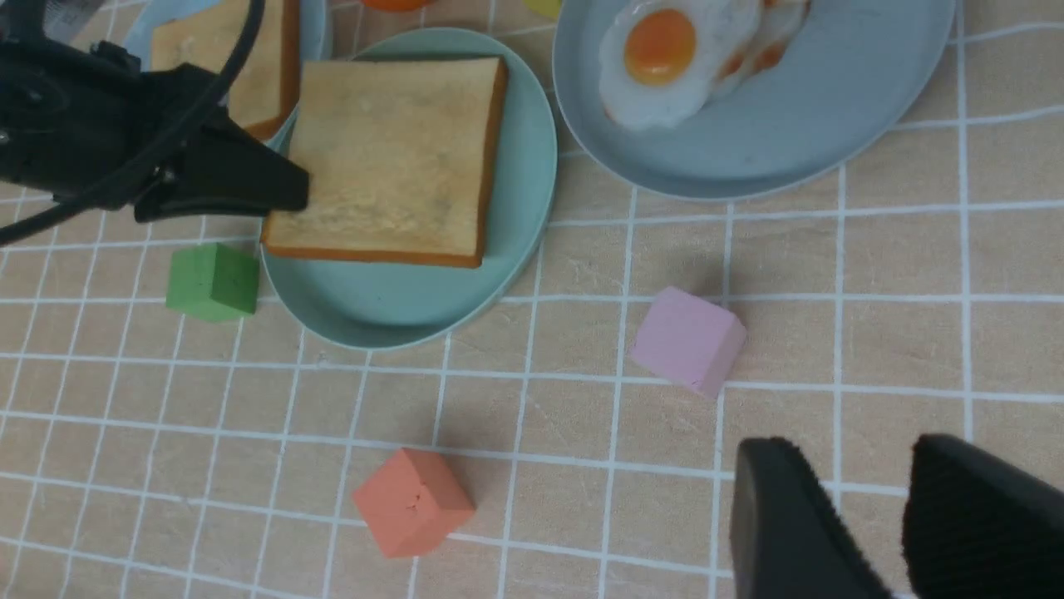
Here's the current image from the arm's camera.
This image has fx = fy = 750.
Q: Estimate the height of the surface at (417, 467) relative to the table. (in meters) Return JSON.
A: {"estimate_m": 0.031}
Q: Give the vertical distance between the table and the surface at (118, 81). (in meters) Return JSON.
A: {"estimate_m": 0.146}
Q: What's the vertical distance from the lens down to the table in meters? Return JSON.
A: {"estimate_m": 0.337}
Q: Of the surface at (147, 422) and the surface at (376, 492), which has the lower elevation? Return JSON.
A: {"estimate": "surface at (147, 422)"}
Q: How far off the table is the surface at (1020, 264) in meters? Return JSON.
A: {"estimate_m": 0.000}
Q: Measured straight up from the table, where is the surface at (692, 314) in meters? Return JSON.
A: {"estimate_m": 0.033}
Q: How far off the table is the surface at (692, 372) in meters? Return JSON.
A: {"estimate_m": 0.033}
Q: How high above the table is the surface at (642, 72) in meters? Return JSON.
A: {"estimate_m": 0.018}
